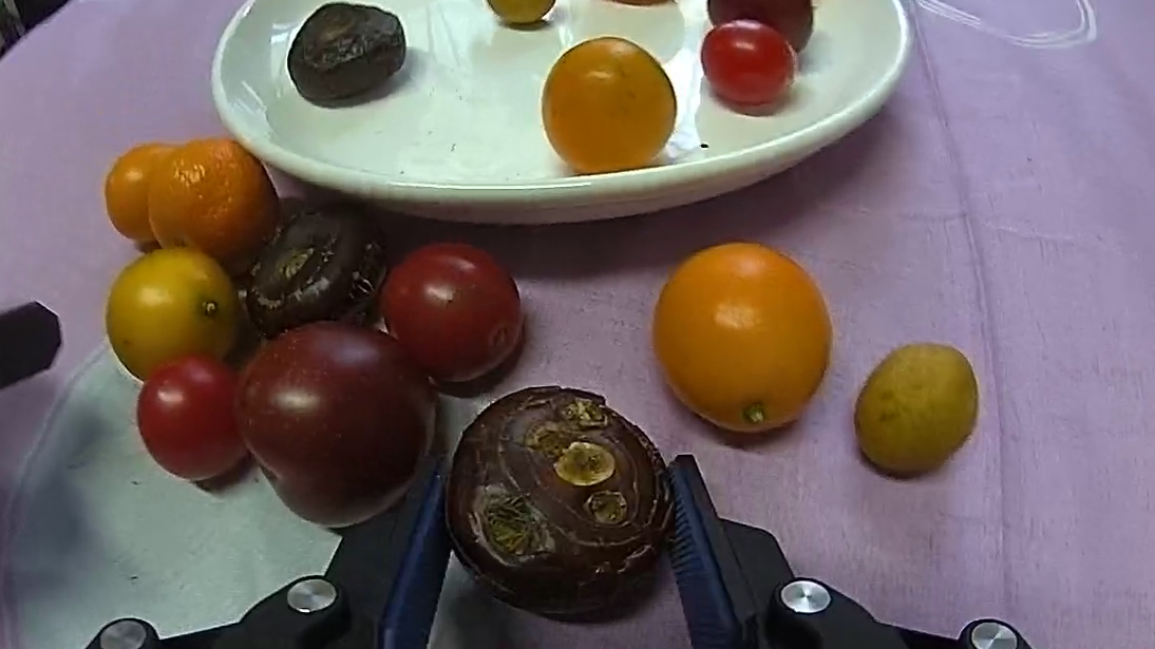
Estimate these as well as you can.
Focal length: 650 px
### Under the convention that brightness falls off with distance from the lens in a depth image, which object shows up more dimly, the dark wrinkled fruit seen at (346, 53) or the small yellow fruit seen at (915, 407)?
the dark wrinkled fruit

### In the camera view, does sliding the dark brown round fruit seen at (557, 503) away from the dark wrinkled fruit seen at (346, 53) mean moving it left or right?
right

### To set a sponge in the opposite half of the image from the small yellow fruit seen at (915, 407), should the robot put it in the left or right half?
left

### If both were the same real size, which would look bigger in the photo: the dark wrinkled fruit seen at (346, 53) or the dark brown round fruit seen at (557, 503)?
the dark brown round fruit

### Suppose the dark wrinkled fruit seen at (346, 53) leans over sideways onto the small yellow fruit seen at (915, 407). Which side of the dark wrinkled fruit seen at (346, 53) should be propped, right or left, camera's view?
right

